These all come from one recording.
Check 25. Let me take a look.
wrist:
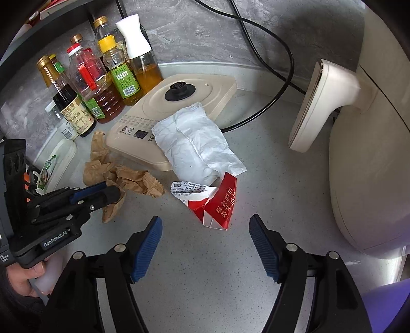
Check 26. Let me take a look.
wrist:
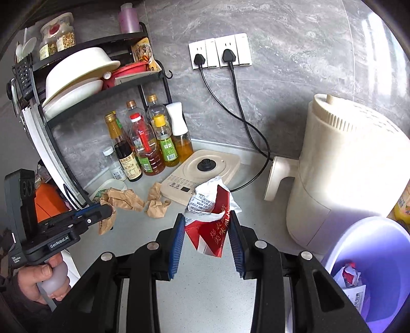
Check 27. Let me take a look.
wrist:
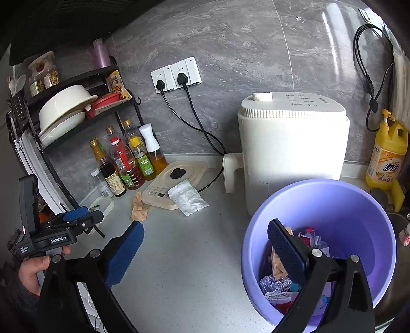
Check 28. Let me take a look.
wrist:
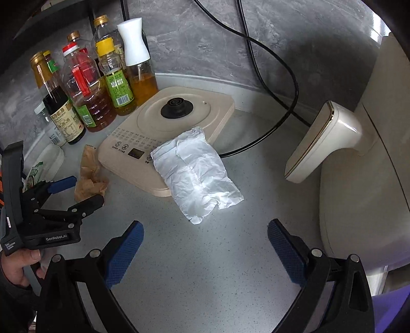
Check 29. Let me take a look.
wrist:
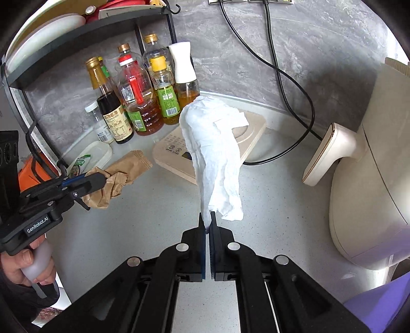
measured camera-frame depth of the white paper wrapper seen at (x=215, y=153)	4.2 inches
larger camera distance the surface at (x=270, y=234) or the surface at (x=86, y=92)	the surface at (x=86, y=92)
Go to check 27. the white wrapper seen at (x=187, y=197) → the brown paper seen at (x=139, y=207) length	5.6 inches
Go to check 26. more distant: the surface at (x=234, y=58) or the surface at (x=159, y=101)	the surface at (x=159, y=101)
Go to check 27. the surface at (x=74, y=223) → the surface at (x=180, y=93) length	18.2 inches
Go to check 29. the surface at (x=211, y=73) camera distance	13.4 inches
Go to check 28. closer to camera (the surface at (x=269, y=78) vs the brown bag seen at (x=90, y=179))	the brown bag seen at (x=90, y=179)
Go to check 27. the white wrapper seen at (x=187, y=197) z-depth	16.9 inches
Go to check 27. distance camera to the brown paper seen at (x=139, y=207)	16.5 inches
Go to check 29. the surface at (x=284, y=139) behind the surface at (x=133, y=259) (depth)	9.8 inches
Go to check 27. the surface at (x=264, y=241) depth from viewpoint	7.4 inches
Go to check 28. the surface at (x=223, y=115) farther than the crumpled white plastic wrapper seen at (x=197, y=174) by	2.4 inches
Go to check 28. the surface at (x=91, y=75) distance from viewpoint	7.9 inches
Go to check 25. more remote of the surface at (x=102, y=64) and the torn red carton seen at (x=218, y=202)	the surface at (x=102, y=64)
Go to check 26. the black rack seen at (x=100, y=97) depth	11.3 inches
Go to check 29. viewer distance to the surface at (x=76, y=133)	13.4 inches
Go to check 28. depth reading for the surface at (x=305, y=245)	2.8 inches
